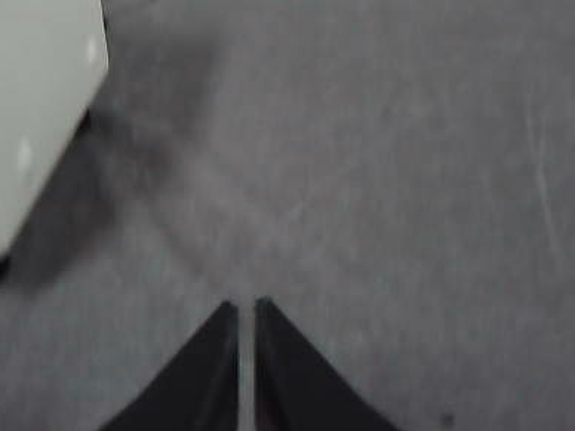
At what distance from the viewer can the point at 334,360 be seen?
27.9 centimetres

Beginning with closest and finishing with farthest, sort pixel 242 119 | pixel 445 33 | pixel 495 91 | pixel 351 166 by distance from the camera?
pixel 351 166, pixel 242 119, pixel 495 91, pixel 445 33

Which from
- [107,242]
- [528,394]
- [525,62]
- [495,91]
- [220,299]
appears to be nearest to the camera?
[528,394]

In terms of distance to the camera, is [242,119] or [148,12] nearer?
[242,119]

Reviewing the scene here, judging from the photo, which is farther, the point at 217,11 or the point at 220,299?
the point at 217,11

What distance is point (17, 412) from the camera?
0.252 m

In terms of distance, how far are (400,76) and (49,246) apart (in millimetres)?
287

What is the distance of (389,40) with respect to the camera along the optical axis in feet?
1.799

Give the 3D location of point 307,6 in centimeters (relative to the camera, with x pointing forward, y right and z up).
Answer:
(61.2, 1.9, 19.5)

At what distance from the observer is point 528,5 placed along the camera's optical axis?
626 millimetres

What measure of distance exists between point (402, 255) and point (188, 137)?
0.159 m

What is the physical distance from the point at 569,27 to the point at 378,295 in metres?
0.390

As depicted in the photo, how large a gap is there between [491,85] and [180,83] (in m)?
0.224

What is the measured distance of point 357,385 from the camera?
27.0 cm

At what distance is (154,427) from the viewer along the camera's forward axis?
0.081 metres

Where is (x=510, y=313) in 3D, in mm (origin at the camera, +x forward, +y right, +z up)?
(306, 97, -42)

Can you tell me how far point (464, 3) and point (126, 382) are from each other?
0.502 meters

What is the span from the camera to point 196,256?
32.7 cm

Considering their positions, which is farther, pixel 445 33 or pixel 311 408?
pixel 445 33

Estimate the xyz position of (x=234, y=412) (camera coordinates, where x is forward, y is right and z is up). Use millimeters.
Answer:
(115, -9, -33)

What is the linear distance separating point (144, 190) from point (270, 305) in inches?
10.32

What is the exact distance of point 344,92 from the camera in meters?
0.471

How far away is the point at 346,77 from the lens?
49.1cm
